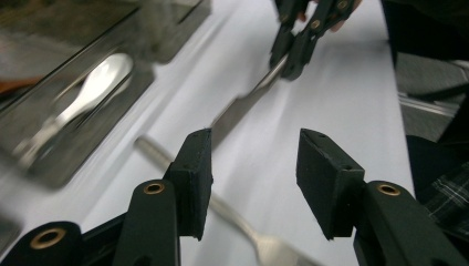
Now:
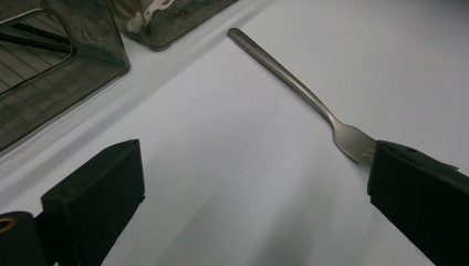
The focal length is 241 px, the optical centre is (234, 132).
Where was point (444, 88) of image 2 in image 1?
hidden
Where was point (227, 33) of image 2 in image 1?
[134, 145]
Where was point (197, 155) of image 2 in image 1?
out of view
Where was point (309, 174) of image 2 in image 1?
out of view
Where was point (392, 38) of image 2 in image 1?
[295, 108]
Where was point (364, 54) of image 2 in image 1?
[273, 136]
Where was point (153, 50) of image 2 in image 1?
[50, 191]
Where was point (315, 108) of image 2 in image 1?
[235, 223]
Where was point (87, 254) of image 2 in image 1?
on the gripper
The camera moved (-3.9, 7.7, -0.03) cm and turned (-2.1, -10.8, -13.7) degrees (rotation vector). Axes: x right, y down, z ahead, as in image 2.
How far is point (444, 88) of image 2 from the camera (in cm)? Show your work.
Same point in image 1: hidden, so can't triangulate
Depth by eye ≈ 18.8 cm
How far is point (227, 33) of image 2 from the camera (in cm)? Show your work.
Same point in image 1: (134, 145)
Lens distortion: small
Without the rotation = (134, 145) rotated by (2.1, 10.8, 13.7) degrees = (184, 118)
Shift in y = 118 - 33 = 85 px
Pixels from centre = 118 - 132 = -14 px
Depth = (focal length * move down - pixels from centre * move ahead) / shift = (241 * 7.7 - (-14) * (-0.03)) / 85 = (1855.7 - 0.42) / 85 = 1855.28 / 85 = 21.8 cm
